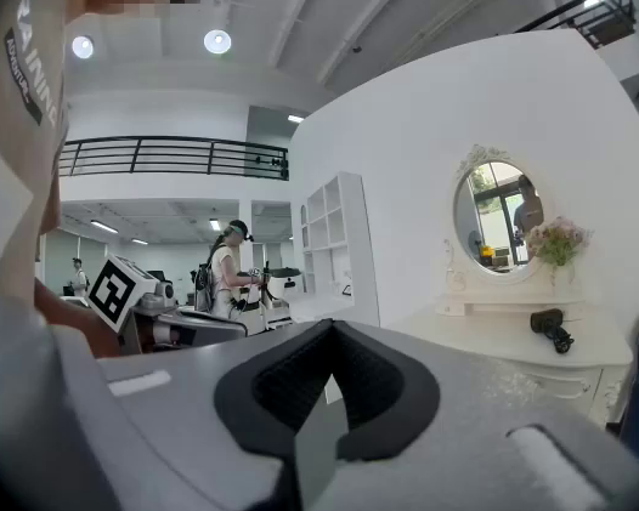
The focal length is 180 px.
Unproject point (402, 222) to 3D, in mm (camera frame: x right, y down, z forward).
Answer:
(589, -225, 1205)

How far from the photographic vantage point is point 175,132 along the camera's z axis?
8.451ft

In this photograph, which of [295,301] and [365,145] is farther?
[295,301]

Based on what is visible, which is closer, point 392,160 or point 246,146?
point 392,160

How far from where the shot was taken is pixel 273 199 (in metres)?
3.190

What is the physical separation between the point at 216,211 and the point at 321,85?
13.840 feet

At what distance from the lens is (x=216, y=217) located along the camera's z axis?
3.966 meters

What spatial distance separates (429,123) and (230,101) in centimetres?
432.3

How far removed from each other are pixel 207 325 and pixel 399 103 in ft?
5.344

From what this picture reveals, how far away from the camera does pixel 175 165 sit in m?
2.538

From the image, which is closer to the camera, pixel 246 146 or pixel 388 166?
pixel 388 166

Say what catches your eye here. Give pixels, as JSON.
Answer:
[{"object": "table", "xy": [514, 339]}]

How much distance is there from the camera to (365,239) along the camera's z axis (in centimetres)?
151.4

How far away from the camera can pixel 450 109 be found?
0.719 meters

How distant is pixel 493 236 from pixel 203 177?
3.689m

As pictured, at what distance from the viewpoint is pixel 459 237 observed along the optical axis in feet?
2.754

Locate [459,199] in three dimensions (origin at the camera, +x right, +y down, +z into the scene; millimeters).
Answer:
(767, -291, 811)

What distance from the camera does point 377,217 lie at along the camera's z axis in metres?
1.431
